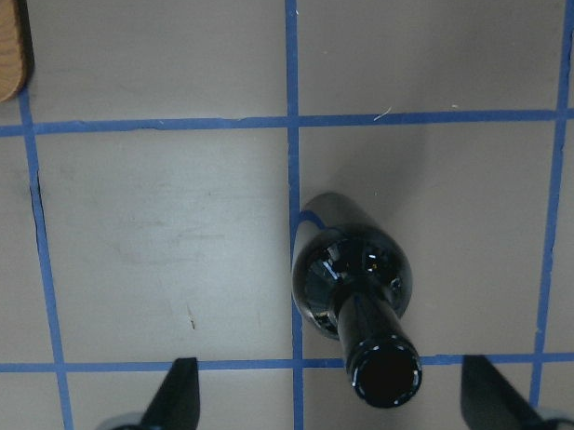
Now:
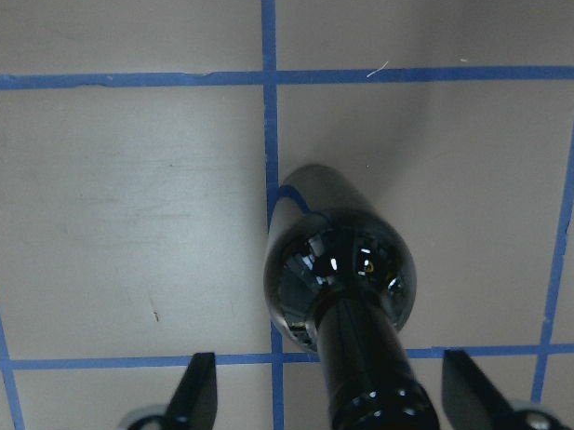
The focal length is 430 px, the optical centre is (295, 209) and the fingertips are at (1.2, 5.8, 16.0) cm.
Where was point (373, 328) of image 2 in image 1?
[377, 309]
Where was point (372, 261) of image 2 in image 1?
[377, 264]
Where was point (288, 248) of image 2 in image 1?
[311, 255]
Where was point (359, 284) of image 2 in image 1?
[367, 277]
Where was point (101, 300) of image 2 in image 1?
[146, 310]
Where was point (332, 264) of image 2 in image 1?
[346, 265]
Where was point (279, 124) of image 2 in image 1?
[300, 159]
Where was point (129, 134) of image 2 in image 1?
[176, 168]
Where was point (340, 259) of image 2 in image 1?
[352, 262]
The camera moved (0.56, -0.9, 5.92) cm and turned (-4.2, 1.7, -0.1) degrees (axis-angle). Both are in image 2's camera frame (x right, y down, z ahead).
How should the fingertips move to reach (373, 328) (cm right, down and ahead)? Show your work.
In image 1: (377, 309)
Lens distortion: small
Corrected for the turn = (377, 309) rotated by (4.2, -1.7, 0.1) degrees = (363, 276)
Shift in y = 276 - 328 = -52 px
Pixels from centre = 276 - 209 = 67 px
Depth = (focal length * move down - pixels from centre * move ahead) / shift = (430 * (-0.9) - 67 * 5.92) / (-52) = (-387 - 396.64) / (-52) = -783.64 / (-52) = 15.1 cm
Right of the camera = (x - centre x) * depth / focal length = (373 - 295) * 15.1 / 430 = 2.7 cm
Down from the camera = (y - centre y) * depth / focal length = (328 - 209) * 15.1 / 430 = 4.2 cm
From the fingertips = (right, down, depth) - fingertips = (2.7, 4.2, 15.1) - (1.2, 5.8, 16.0) = (1.5, -1.6, -0.9) cm
Between the fingers? maybe
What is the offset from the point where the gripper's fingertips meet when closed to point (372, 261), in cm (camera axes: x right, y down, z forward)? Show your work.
In image 1: (377, 264)
Lens distortion: small
Corrected for the turn = (377, 264) rotated by (4.2, -1.7, 0.1) degrees = (363, 232)
Shift in y = 232 - 261 = -29 px
Pixels from centre = 232 - 209 = 23 px
Depth = (focal length * move down - pixels from centre * move ahead) / shift = (430 * (-0.9) - 23 * 5.92) / (-29) = (-387 - 136.16) / (-29) = -523.16 / (-29) = 18.0 cm
Right of the camera = (x - centre x) * depth / focal length = (372 - 295) * 18.0 / 430 = 3.2 cm
Down from the camera = (y - centre y) * depth / focal length = (261 - 209) * 18.0 / 430 = 2.2 cm
From the fingertips = (right, down, depth) - fingertips = (3.2, 2.2, 18.0) - (1.2, 5.8, 16.0) = (2.0, -3.6, 2.0) cm
Between the fingers? no
